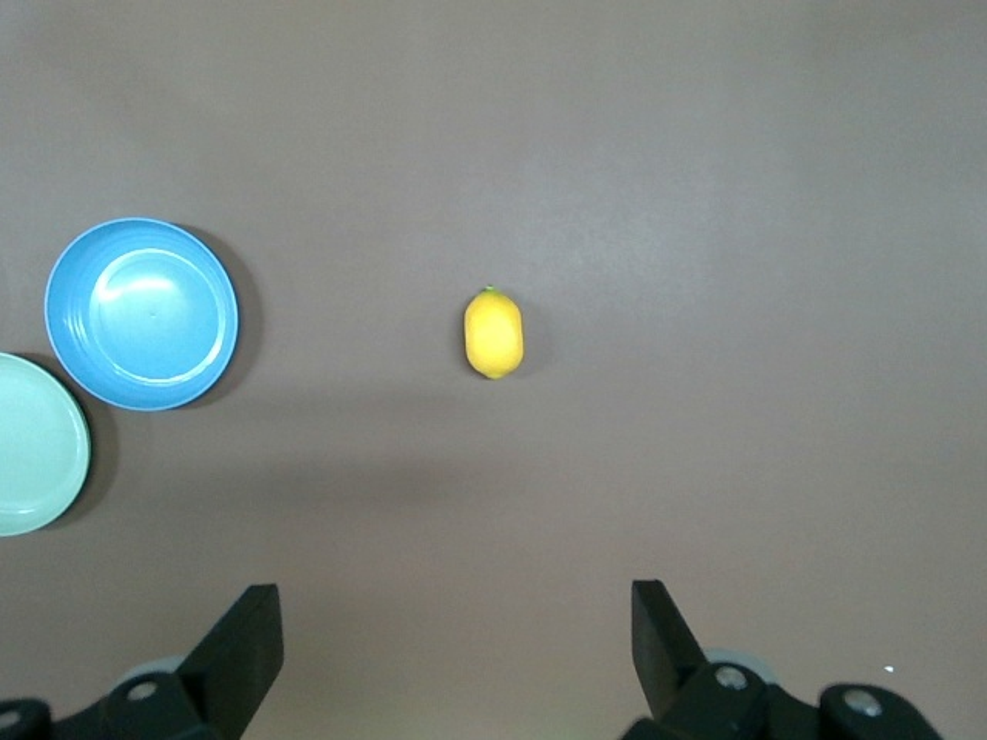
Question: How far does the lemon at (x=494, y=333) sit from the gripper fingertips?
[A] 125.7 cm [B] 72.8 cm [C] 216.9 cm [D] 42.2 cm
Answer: D

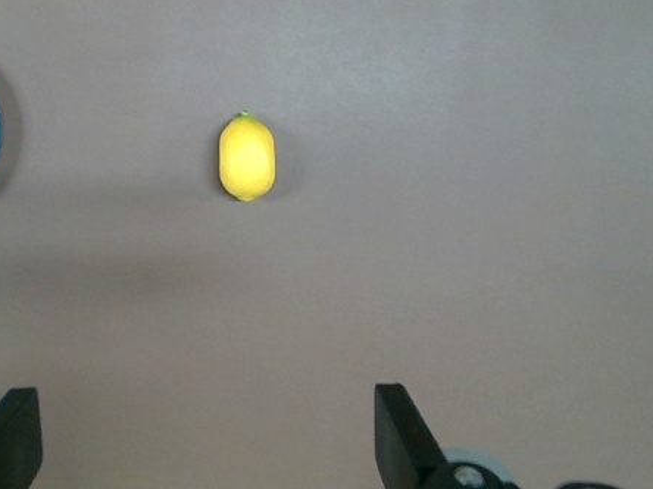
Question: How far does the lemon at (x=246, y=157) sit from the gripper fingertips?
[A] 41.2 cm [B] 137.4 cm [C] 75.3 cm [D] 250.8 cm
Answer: A

